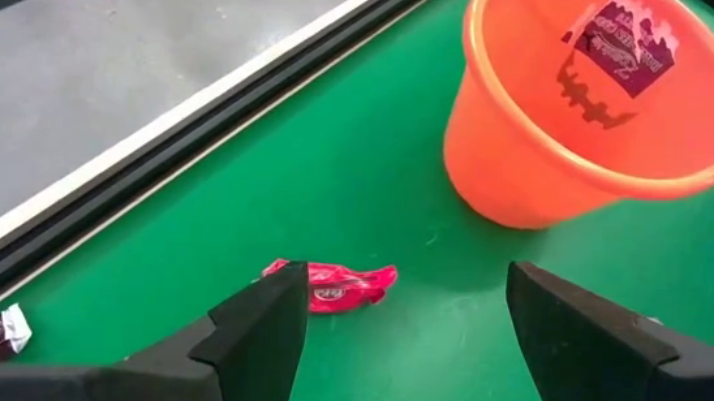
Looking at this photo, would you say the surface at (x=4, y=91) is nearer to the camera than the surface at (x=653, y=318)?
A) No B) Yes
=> A
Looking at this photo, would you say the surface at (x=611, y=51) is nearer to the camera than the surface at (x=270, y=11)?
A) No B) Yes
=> B
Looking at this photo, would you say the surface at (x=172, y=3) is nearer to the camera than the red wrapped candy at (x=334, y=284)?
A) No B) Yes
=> A
